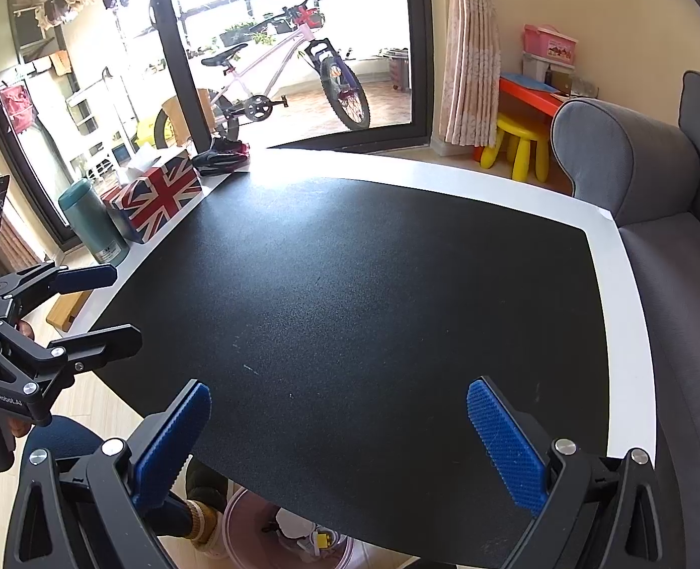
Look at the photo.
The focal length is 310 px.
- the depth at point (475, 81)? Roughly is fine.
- Looks like 99 cm.
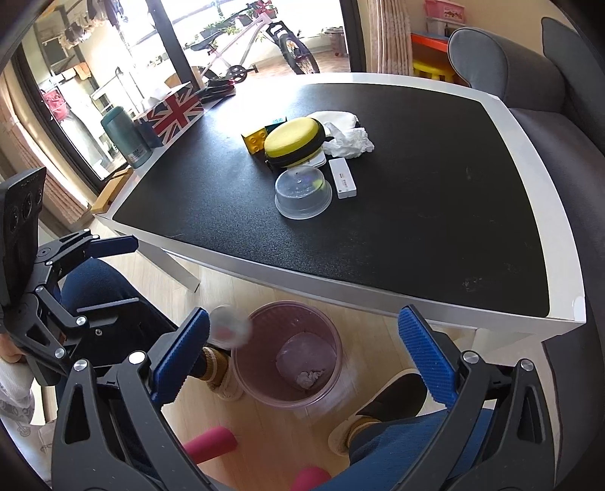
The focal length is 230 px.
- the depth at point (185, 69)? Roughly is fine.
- Looks like 95 cm.
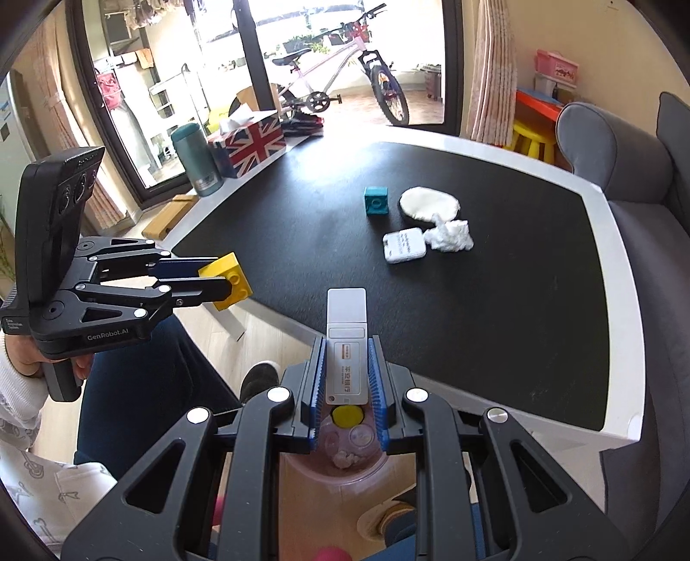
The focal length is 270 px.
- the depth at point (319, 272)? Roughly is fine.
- Looks like 31 cm.
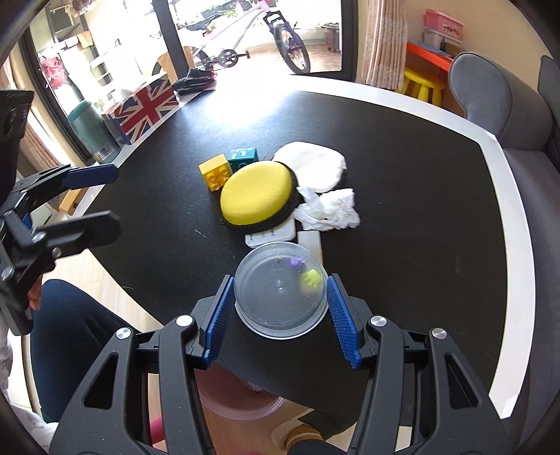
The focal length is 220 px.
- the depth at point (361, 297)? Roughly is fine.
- Looks like 17 cm.
